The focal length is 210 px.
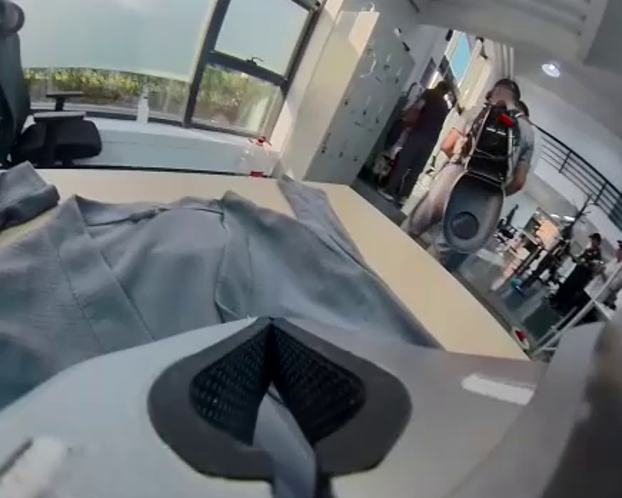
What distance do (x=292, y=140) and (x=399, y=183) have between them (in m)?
1.96

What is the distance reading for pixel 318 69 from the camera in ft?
4.98

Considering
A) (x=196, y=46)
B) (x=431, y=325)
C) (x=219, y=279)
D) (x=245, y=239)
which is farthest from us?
(x=196, y=46)

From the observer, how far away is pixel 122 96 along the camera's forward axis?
994 millimetres

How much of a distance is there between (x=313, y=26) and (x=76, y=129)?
215.4cm

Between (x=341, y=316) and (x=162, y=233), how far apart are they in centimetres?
20.5

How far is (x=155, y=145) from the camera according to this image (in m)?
1.19

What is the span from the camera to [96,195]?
0.19 m

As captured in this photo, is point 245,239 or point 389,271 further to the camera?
point 389,271

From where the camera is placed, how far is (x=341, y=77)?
4.626 ft

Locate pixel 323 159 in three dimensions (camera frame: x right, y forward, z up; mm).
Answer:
(136, 1860, 802)

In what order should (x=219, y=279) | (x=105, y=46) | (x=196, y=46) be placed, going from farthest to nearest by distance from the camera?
1. (x=196, y=46)
2. (x=105, y=46)
3. (x=219, y=279)

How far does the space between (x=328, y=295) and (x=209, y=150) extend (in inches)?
68.37

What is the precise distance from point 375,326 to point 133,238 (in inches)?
10.69

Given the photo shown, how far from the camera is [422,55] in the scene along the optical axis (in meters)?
2.21

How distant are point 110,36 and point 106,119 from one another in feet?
2.08

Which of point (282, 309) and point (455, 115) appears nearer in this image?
point (282, 309)

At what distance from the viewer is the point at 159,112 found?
1281 millimetres

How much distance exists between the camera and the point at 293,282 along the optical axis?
0.761 ft

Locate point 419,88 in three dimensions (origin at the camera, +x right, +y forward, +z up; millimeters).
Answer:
(1564, 2347, 2057)

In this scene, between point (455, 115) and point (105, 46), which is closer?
point (105, 46)

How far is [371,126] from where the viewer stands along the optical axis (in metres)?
1.96

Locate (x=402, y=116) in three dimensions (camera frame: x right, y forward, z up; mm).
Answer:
(1271, 2482, 1669)
